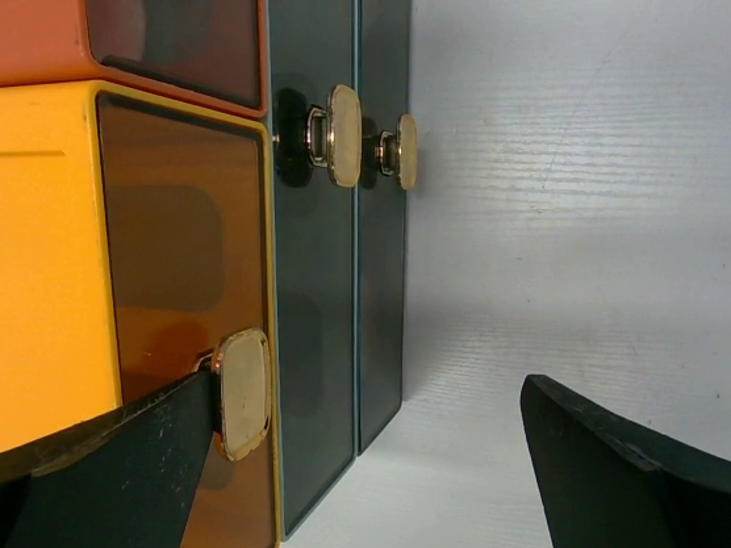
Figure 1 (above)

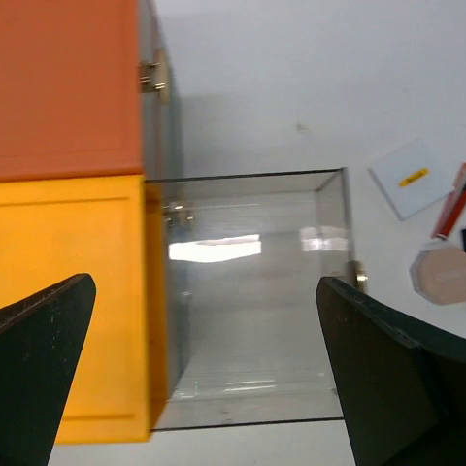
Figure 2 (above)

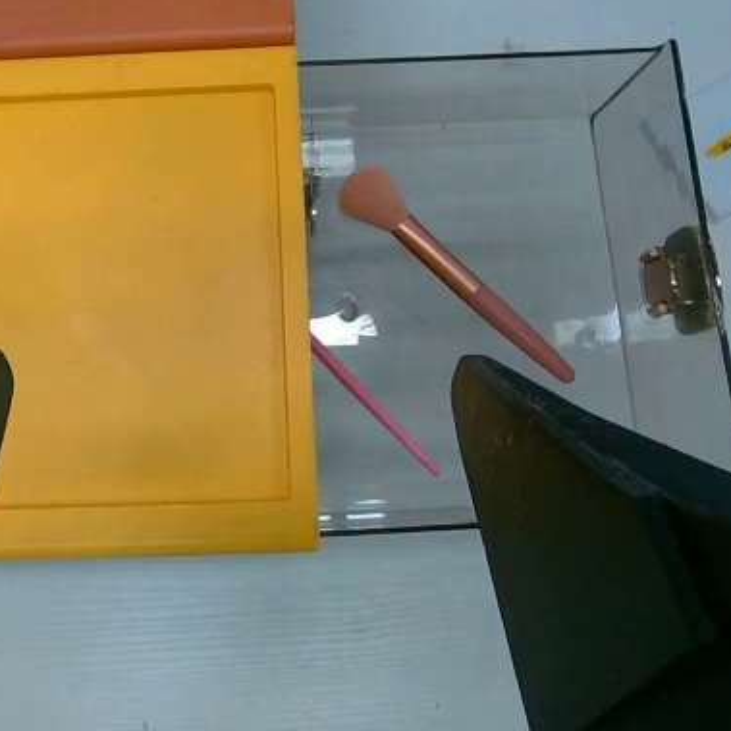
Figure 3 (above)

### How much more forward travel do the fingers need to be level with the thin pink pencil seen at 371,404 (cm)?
14.9

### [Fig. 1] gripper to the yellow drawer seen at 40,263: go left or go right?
left

